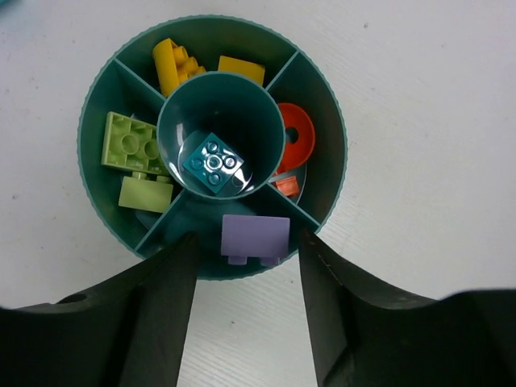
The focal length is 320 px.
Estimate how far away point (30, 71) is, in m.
0.247
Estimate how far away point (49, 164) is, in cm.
24.7
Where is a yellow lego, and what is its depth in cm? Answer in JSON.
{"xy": [251, 70], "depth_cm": 21.4}
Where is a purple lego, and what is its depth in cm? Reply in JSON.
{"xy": [260, 237], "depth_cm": 15.5}
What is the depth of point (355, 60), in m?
0.293
